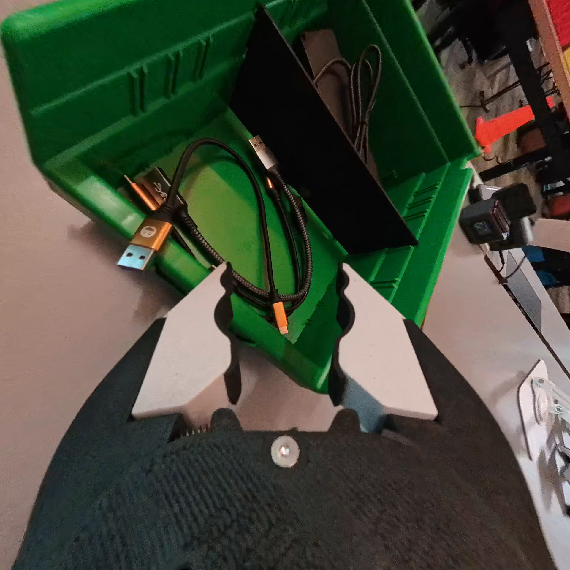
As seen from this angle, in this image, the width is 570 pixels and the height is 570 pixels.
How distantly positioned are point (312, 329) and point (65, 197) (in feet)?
0.621

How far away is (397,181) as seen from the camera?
311 millimetres

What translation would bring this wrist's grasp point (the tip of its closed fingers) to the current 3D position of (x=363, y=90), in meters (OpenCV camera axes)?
(0.081, -0.188, 0.096)

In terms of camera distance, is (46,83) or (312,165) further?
(312,165)

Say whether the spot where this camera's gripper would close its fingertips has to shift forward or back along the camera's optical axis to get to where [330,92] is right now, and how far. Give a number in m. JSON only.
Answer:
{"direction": "forward", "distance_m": 0.084}

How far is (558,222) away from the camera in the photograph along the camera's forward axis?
2.245 meters

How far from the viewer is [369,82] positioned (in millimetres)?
241

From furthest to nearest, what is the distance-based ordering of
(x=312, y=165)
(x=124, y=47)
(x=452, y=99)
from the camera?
1. (x=452, y=99)
2. (x=312, y=165)
3. (x=124, y=47)

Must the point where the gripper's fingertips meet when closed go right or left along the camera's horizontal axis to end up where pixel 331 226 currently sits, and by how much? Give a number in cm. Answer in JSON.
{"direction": "right", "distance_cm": 4.8}

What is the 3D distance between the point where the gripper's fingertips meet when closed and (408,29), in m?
0.246

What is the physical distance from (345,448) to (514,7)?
1.799 m

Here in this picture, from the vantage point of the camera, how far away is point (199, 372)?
70 millimetres

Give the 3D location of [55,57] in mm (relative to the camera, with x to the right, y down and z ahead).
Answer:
(-77, -77, 81)

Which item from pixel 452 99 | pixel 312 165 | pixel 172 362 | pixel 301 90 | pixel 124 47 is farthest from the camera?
pixel 452 99

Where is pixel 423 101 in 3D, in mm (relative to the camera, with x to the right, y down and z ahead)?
(140, -187, 243)

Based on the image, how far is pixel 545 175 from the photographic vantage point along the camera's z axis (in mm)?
3675

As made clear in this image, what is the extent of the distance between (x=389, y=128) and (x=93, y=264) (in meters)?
0.317

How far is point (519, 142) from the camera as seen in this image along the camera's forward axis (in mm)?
3326

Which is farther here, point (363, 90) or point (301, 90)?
point (363, 90)

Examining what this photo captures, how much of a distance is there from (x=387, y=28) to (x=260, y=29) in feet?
0.483

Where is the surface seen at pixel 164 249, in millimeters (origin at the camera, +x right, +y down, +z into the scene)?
(-65, -19, 130)

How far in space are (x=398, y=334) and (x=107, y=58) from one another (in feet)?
0.505

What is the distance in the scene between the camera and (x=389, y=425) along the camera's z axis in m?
0.060

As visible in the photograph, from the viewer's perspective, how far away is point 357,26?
0.225 meters

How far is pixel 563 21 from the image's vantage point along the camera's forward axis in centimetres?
99.0

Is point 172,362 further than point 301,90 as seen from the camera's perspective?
No

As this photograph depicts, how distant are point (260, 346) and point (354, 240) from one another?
0.154 metres
